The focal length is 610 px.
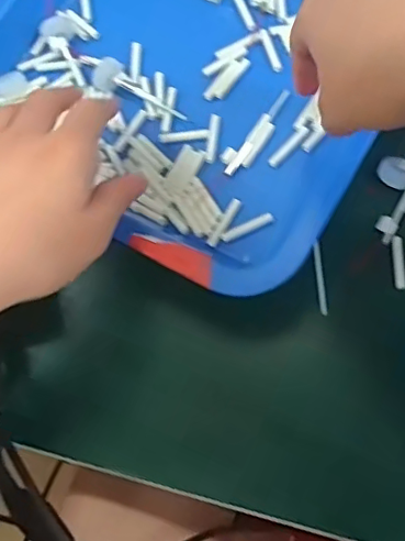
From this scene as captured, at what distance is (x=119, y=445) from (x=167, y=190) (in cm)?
15.0

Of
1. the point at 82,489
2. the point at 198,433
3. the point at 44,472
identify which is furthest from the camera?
the point at 44,472

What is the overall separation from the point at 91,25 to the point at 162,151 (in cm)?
11.2

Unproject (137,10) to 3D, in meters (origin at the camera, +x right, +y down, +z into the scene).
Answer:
(-0.043, -0.175, 0.406)

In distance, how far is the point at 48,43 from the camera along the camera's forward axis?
0.405m

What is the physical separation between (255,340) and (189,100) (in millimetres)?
153

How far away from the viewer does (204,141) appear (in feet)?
1.199

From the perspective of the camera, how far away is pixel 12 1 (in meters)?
0.403

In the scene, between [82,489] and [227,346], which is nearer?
[227,346]

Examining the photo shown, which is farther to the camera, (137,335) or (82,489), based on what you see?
(82,489)

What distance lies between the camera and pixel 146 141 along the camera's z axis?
1.235 ft

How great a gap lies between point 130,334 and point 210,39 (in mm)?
192

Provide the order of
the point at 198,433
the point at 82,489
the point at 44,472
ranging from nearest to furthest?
the point at 198,433 < the point at 82,489 < the point at 44,472

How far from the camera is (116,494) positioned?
1.767ft

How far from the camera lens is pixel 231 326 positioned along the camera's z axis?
37.9 cm

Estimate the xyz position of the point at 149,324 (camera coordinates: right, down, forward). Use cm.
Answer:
(-3.1, 3.2, 38.1)

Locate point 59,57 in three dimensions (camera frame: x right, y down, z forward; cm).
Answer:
(-9.2, -14.0, 40.4)

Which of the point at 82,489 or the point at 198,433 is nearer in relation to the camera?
the point at 198,433

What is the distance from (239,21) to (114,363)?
228mm

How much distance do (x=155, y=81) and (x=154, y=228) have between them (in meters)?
0.100

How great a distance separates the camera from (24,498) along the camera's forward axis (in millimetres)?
359

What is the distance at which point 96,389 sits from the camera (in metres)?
0.375

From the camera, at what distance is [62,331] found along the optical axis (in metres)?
0.374
